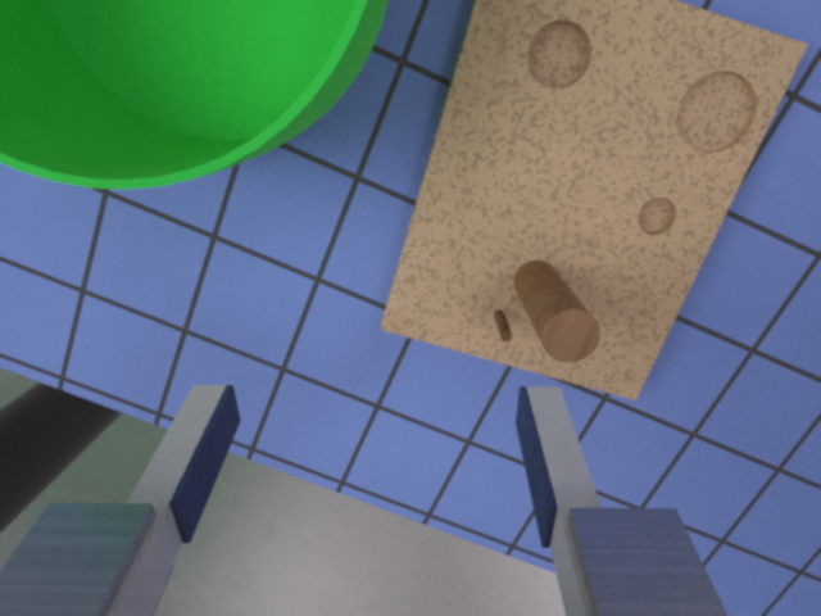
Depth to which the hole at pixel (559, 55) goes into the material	0.008 meters
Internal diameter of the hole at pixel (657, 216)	0.014 meters
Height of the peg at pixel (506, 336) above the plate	0.023 meters
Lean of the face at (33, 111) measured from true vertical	3°
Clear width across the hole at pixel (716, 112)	0.027 meters
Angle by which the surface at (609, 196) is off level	0°
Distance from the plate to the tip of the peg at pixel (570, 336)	0.057 meters
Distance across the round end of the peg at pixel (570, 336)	0.017 meters
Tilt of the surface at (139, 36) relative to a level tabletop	0°
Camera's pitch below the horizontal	70°
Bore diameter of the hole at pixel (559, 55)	0.022 meters
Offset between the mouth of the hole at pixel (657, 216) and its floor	0.006 meters
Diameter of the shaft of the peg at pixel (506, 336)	0.004 meters
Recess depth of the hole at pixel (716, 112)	0.004 meters
